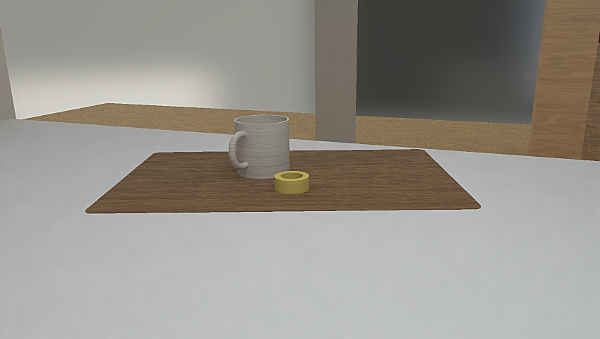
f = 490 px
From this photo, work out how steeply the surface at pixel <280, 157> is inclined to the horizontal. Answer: 89 deg
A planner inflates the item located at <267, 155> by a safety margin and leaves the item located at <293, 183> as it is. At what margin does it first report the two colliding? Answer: 0.035 meters
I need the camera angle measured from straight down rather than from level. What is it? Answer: 74 deg
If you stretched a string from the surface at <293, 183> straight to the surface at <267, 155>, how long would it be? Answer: 0.086 meters
